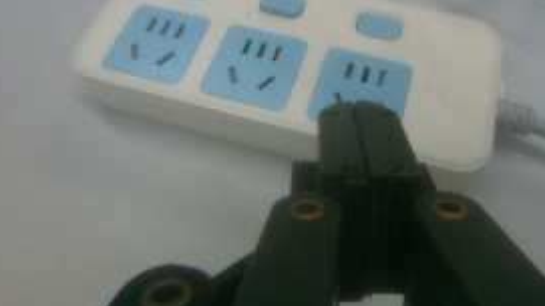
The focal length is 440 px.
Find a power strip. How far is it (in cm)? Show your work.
Position in the image: (222, 51)
Edge pixels: (90, 26), (494, 111)
Size in the image = √((494 − 90)² + (111 − 26)²) = 413 px
True size ≈ 16.5 cm
Distance from the camera = focal length × true size / size in the image = 440 × 16.5 / 413 = 17.6 cm
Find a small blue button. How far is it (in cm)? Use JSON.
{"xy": [282, 3], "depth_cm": 18.4}
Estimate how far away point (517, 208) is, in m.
0.174
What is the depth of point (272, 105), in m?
0.162
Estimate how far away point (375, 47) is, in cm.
17.6
